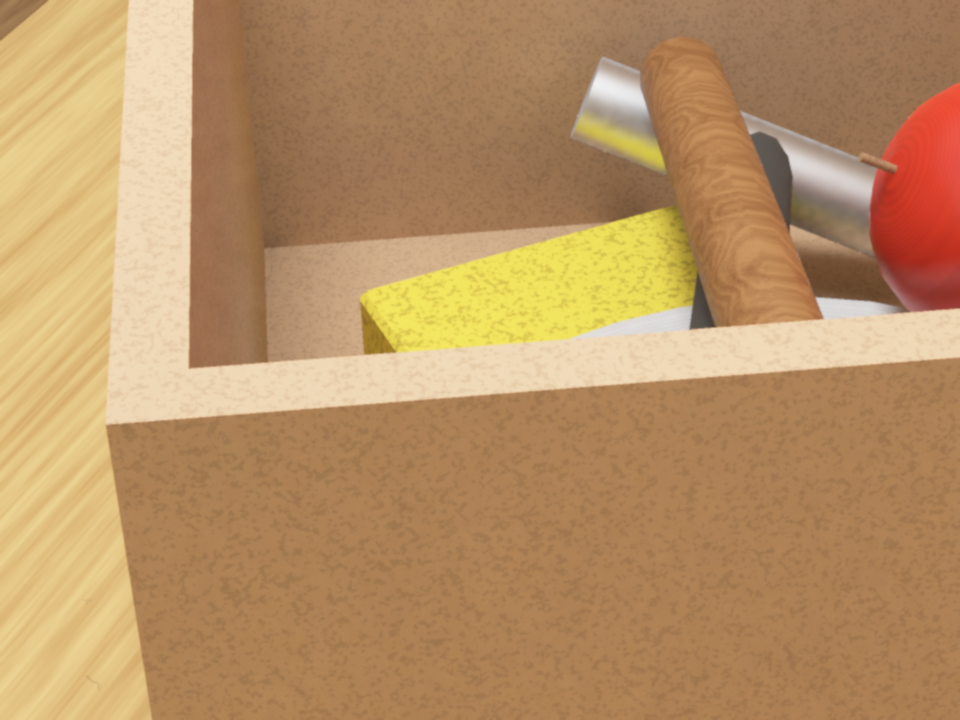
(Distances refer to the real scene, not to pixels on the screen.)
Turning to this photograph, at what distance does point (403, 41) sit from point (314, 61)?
2.8 centimetres

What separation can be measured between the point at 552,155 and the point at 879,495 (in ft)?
1.32

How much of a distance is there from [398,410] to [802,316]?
0.20 meters

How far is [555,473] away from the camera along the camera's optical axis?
392 mm

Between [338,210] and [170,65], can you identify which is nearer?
[170,65]

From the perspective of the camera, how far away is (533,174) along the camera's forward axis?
2.607 ft

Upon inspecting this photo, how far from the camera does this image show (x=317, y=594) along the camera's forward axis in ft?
1.32

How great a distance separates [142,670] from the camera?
0.65 m

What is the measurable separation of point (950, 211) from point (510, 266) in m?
0.17

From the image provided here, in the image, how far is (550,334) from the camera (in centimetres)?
70.9

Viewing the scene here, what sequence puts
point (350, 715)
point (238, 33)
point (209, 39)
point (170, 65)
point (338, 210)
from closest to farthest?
1. point (350, 715)
2. point (170, 65)
3. point (209, 39)
4. point (238, 33)
5. point (338, 210)

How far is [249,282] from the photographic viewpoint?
65.9 centimetres

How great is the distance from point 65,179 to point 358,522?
0.48 meters

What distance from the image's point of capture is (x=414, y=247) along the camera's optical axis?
2.625 feet

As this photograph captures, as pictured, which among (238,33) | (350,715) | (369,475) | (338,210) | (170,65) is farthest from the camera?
(338,210)

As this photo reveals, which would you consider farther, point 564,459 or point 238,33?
point 238,33

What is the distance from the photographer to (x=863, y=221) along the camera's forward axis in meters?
0.74

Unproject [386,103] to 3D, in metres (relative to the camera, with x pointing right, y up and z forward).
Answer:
(-0.030, 0.081, 0.774)

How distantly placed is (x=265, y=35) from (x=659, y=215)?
134 mm

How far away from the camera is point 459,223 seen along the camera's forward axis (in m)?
0.80

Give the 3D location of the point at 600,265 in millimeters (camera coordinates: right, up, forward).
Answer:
(36, 28, 736)

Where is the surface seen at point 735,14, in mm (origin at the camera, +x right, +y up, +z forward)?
(80, 108, 766)

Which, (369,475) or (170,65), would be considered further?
(170,65)
